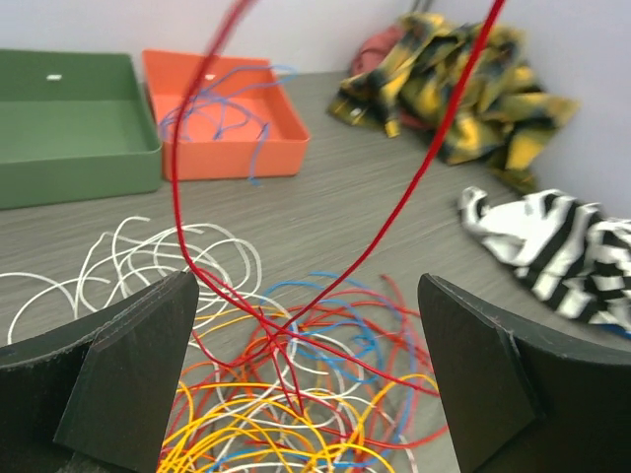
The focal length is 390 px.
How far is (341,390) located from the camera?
342 mm

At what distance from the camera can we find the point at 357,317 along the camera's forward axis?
40.0 centimetres

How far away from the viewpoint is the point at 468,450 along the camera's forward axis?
105mm

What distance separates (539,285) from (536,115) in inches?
11.37

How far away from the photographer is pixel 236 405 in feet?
1.02

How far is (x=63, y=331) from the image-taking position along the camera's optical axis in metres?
0.09

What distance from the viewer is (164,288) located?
124 mm

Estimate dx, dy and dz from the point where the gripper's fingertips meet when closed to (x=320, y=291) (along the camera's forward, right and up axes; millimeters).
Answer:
(265, 8, -38)

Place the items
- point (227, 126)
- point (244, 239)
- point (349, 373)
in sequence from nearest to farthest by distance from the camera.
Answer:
point (349, 373), point (244, 239), point (227, 126)

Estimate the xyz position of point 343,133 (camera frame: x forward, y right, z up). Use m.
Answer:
(0.638, 0.045, 0.173)

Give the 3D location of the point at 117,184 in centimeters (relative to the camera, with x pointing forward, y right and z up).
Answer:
(41.1, -21.2, 5.8)

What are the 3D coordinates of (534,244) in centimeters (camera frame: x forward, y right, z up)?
(49.2, 28.0, -0.8)

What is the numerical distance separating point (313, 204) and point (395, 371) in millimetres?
231

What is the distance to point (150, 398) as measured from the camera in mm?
108

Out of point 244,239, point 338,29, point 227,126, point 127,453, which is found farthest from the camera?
point 338,29

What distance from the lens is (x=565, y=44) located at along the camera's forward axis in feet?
1.96

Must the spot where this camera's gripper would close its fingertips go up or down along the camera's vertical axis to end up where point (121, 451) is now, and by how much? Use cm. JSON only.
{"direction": "down", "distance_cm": 3.3}

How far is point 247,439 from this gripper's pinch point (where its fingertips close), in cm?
20.4

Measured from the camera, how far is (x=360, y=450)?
1.002 ft

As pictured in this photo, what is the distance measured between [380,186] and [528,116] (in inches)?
10.90

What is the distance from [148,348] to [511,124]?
26.87 inches

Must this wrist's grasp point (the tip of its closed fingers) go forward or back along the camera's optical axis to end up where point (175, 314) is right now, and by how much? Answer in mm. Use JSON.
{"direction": "back", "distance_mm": 22}

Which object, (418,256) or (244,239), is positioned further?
(418,256)

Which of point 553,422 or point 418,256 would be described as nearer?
point 553,422

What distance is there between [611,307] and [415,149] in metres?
0.36

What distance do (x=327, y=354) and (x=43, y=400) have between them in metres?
0.32

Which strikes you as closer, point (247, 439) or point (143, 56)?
point (247, 439)
